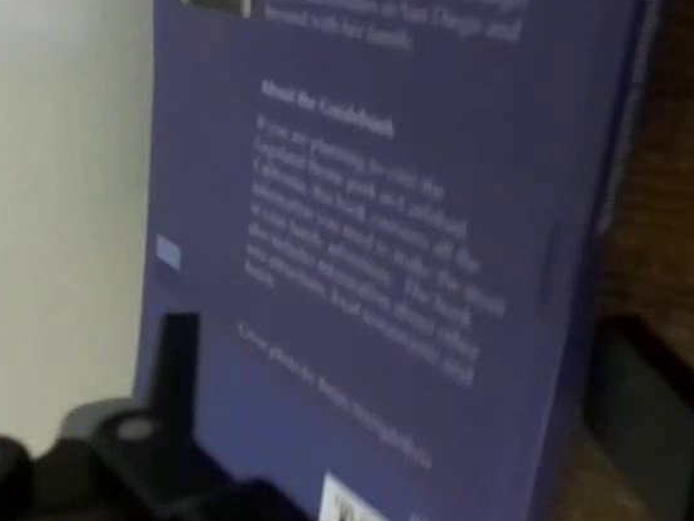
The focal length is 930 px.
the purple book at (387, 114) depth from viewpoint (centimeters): 19.0
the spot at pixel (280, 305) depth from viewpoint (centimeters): 23.3
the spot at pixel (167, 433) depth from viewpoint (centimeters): 11.8
